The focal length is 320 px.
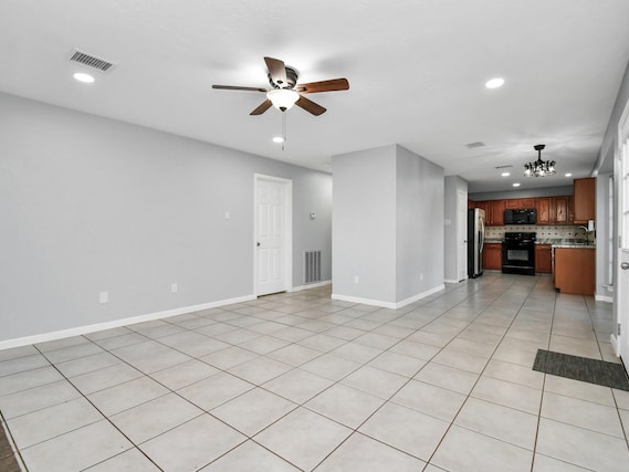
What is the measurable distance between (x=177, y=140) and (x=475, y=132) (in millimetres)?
4244

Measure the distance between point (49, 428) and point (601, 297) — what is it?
7470 mm

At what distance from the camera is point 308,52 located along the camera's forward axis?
8.17 ft

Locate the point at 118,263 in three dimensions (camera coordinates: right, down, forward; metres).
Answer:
(-2.46, 0.35, 4.11)

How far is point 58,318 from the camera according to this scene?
12.0ft

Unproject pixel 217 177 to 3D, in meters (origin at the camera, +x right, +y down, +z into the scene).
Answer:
(-1.55, -0.94, 5.16)

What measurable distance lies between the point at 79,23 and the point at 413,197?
187 inches

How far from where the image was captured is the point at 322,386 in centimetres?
247

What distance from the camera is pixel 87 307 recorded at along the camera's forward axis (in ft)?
12.6

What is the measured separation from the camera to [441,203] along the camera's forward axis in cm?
672

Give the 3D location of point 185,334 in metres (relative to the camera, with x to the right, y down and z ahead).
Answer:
(-1.51, 1.16, 3.79)

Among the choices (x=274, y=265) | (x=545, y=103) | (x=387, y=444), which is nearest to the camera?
(x=387, y=444)

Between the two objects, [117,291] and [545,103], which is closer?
[545,103]

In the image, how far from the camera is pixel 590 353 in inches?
120

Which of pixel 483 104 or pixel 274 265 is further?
pixel 274 265

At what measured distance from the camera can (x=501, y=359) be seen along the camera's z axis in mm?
2936

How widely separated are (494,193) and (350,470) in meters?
10.5

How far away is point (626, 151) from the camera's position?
265 cm

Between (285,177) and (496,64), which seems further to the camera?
(285,177)

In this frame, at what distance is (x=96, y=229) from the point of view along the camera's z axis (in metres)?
3.93

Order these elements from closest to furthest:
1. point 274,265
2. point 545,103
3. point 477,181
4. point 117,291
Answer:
point 545,103
point 117,291
point 274,265
point 477,181

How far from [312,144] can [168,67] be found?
2.53 m

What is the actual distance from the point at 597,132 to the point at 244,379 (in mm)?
5460
